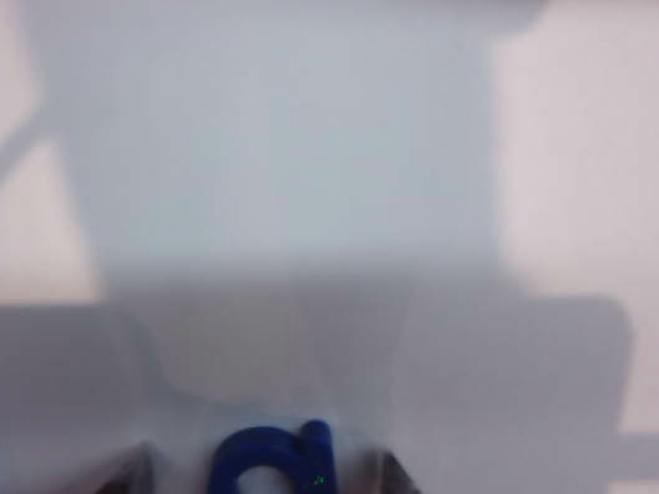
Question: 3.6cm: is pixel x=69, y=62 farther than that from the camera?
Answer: yes

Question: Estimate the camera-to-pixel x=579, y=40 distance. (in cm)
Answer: 9.2

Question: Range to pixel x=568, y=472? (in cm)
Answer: 11.3

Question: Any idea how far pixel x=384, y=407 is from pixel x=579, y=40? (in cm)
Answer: 7.1

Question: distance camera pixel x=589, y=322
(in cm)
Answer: 10.5

